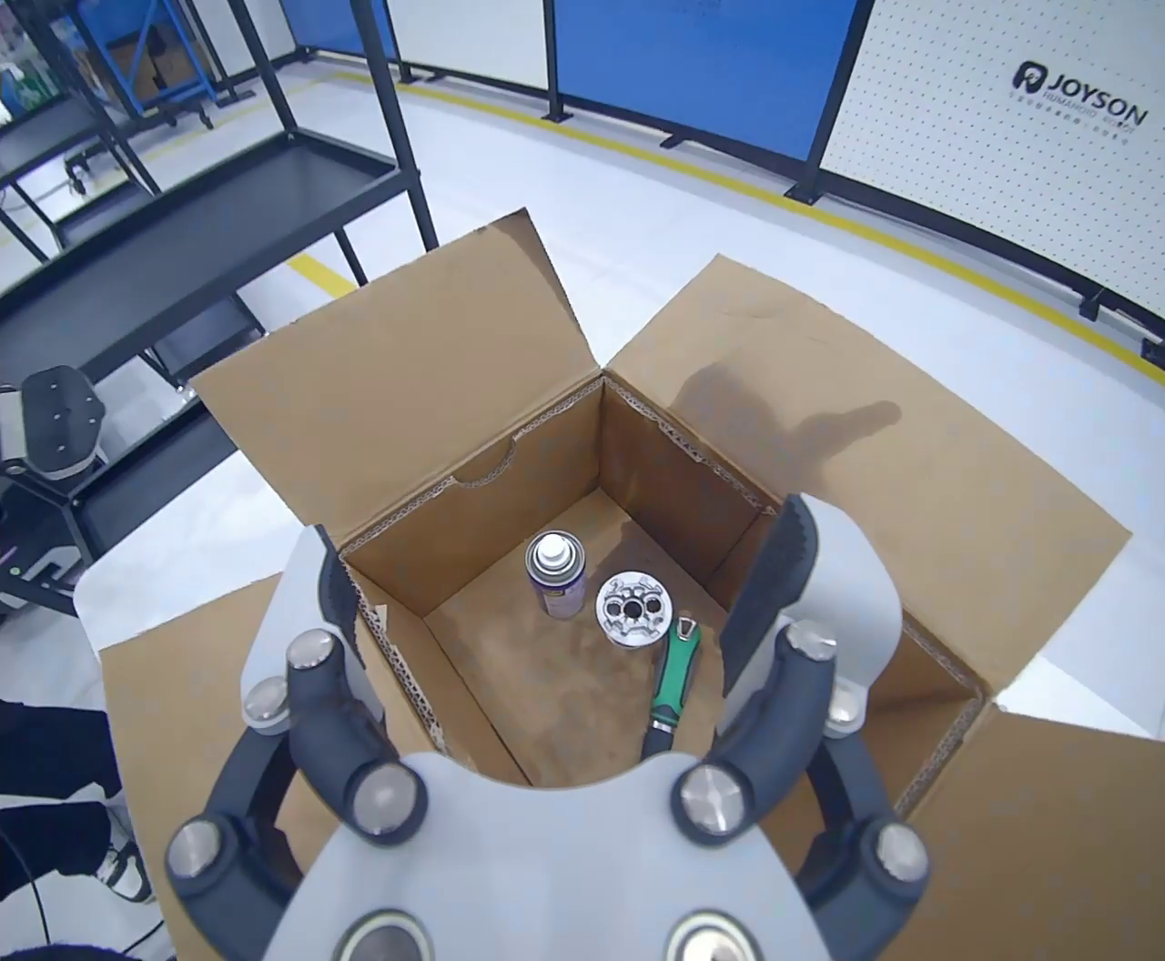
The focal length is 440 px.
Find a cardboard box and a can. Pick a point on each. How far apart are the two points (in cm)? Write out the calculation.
Cardboard box: pixel (442, 415), depth ≈ 28.5 cm
Can: pixel (556, 559), depth ≈ 30.8 cm
Gap across the image ≈ 12.2 cm
Depth gap = 30.8 - 28.5 = 2.3 cm
Total distance = √(gap across the image² + depth gap²) = √(12.2² + 2.3²) = 12.4 cm
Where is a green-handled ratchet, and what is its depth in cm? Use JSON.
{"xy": [681, 645], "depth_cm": 34.7}
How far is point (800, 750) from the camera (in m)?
0.062
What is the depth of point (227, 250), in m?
0.513
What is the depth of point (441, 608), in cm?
39.6
